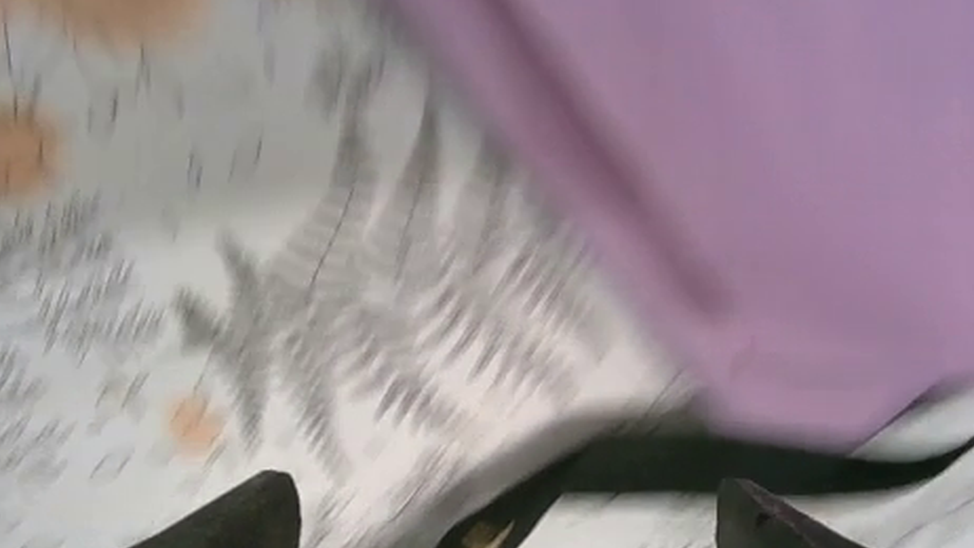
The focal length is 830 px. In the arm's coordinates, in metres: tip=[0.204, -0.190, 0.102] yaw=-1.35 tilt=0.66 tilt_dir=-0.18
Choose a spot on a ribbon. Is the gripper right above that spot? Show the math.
Ribbon: at (675, 464)
Spot straight below the gripper: (410, 364)
Offset right in the picture ≈ 0.090 m
Offset up in the picture ≈ -0.043 m
Picture right, in the arm's axes = (cos(yaw), sin(yaw)) = (cos(-1.35), sin(-1.35)) = (0.219, -0.976)
Picture up, in the arm's axes = (-sin(yaw), cos(yaw)) = (0.976, 0.219)
Move = offset right × picture right + offset up × picture up = 0.090 × (0.219, -0.976) + (-0.043) × (0.976, 0.219) = (-0.022, -0.097) m
Target = tip + move = (0.204, -0.190) + (-0.022, -0.097) = (0.182, -0.287) m
Distance to move = √((-0.022)² + (-0.097)²) = 0.099 m
Lined up (within 0.02 m)? 0.099 ≥ 0.02, so no
